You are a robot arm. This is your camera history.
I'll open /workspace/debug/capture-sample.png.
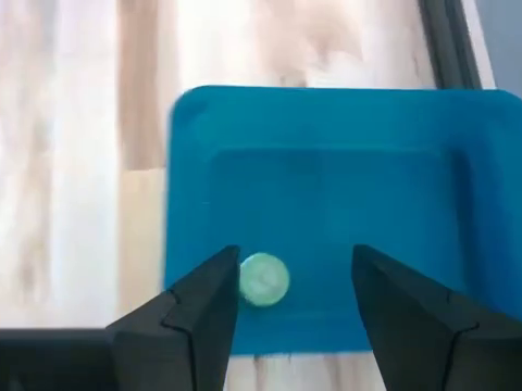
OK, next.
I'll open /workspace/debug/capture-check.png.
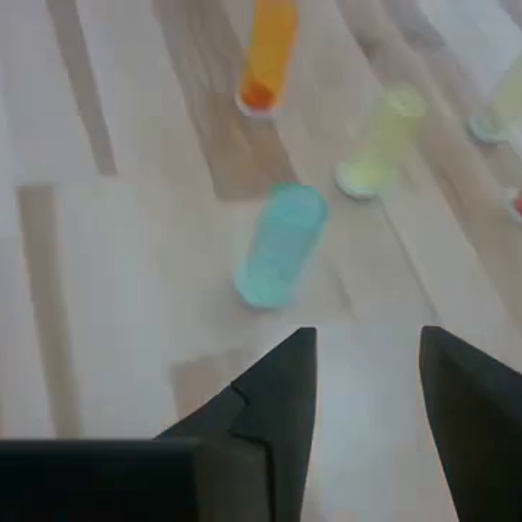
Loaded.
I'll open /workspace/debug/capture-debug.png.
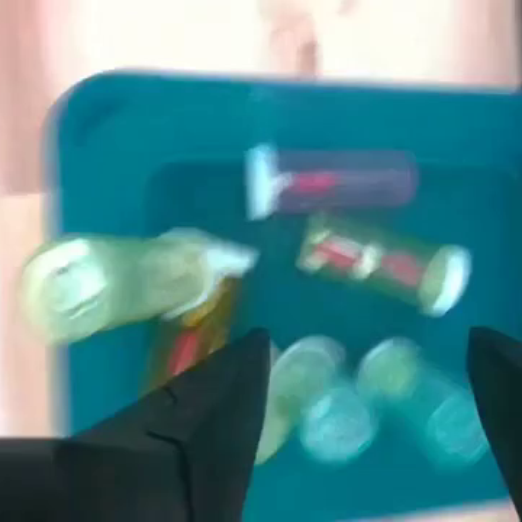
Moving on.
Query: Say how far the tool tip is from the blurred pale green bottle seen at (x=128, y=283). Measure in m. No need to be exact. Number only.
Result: 0.06
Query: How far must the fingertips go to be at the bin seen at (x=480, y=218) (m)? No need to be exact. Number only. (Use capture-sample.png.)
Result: 0.16
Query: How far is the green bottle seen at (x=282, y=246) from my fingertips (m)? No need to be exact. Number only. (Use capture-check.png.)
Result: 0.08
